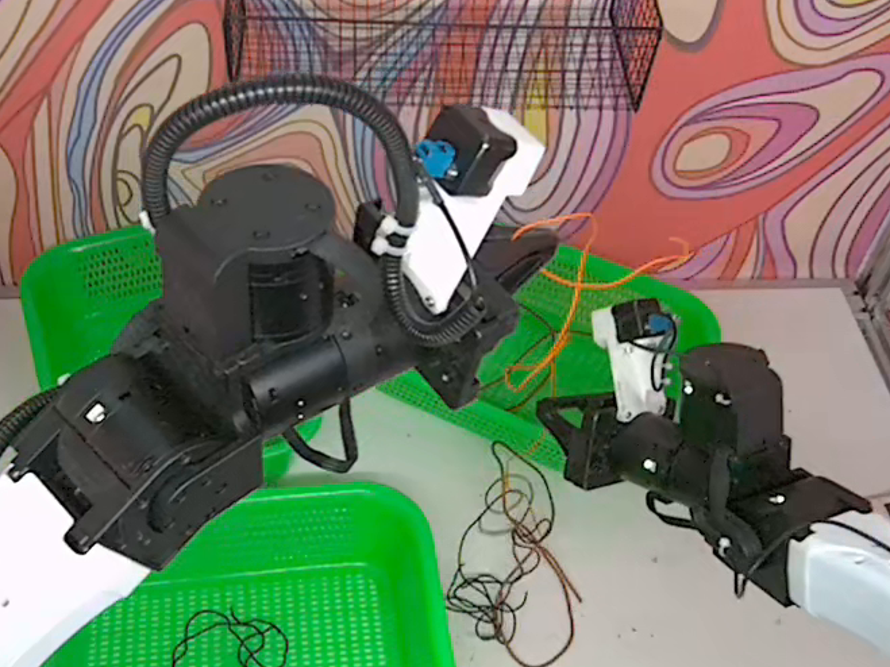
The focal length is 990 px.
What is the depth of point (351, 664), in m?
0.92
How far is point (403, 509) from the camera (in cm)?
92.9
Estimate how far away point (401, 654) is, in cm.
91.8
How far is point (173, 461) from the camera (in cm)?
40.0
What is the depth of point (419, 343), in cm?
48.3
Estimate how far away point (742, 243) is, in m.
1.26
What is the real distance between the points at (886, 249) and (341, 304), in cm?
103.0
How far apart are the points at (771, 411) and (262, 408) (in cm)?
38.7
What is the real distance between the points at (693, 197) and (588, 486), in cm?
57.0
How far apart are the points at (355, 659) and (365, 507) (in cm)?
14.2
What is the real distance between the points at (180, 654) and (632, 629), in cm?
42.8
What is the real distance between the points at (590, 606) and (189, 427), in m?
0.65
